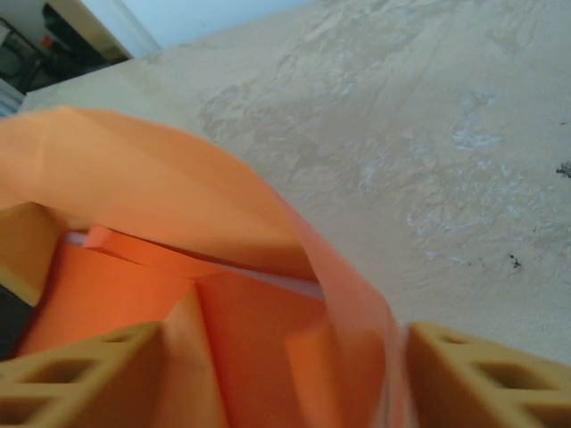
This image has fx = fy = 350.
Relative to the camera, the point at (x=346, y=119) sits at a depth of 31.8 cm.
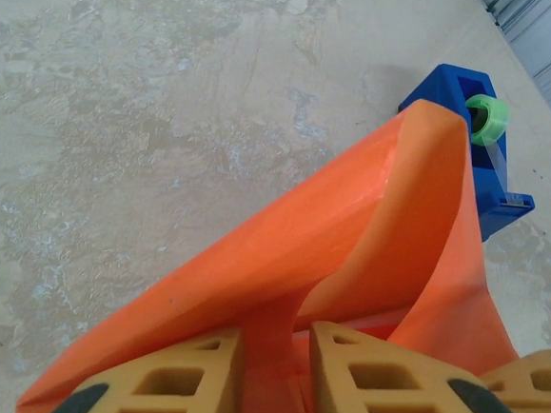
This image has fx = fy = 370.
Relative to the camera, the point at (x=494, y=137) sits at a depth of 31.7 cm.
